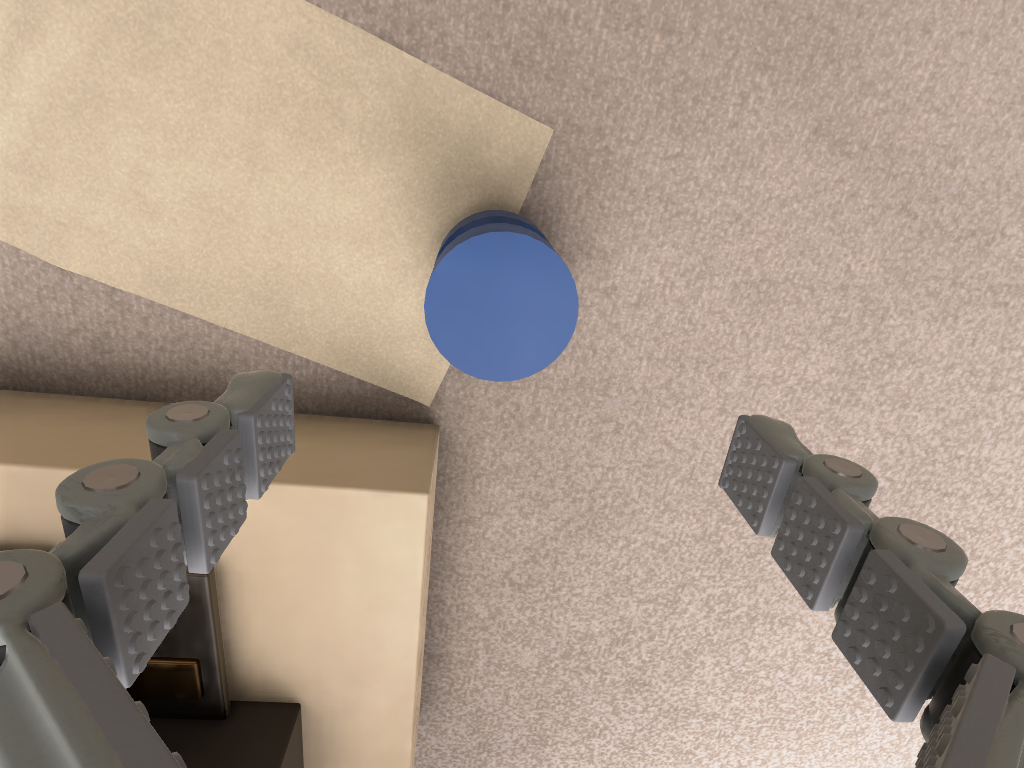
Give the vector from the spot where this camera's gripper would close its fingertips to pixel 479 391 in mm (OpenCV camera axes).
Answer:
(-22, -8, 208)

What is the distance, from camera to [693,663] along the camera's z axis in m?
0.462

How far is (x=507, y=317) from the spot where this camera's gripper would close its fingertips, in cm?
11.2

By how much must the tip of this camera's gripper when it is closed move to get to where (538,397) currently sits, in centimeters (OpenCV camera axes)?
(1.6, -0.4, 21.1)

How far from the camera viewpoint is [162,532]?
0.086 metres

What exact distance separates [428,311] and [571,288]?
6.5cm

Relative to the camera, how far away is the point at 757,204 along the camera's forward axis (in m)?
0.319

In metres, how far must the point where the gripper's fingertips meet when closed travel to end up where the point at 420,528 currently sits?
0.172

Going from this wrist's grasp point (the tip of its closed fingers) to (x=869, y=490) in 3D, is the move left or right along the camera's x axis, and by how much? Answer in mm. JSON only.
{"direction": "right", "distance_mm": 75}

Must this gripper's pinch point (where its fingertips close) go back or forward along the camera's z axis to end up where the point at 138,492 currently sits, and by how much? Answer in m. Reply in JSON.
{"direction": "back", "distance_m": 0.060}

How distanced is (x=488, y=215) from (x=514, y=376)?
0.089 metres

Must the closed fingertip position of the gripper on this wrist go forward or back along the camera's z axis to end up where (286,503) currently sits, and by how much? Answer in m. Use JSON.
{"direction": "forward", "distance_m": 0.141}

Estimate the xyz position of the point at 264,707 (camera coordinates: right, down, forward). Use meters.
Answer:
(-0.151, 0.198, 0.341)

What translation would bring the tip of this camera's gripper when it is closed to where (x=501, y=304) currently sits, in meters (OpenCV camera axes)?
(-0.006, -0.048, 0.101)

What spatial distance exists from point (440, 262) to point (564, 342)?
0.067m

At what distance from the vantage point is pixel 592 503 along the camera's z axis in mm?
395

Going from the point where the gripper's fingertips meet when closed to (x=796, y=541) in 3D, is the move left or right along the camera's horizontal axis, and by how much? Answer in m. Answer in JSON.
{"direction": "right", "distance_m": 0.060}

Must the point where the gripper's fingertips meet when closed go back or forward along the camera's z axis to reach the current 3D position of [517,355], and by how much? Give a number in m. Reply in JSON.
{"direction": "forward", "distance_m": 0.112}

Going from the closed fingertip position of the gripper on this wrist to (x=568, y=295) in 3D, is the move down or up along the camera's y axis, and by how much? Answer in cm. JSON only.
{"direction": "up", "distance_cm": 5.3}

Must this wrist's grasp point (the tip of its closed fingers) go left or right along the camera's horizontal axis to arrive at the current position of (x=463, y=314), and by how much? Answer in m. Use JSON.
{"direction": "left", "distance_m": 0.023}
